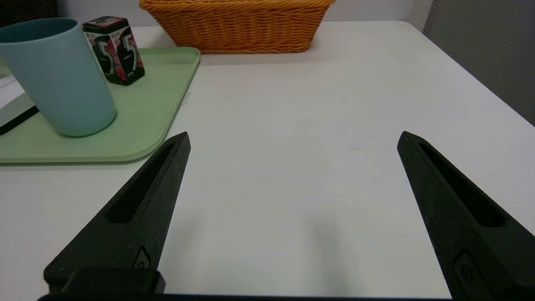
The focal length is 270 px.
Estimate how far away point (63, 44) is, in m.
0.236
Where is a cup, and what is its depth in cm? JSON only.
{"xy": [58, 79], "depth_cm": 24.6}
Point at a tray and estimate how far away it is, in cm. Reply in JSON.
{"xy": [142, 121], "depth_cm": 31.5}
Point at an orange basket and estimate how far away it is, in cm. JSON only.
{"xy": [238, 25], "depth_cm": 41.3}
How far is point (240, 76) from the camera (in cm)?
39.8
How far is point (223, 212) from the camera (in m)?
0.222
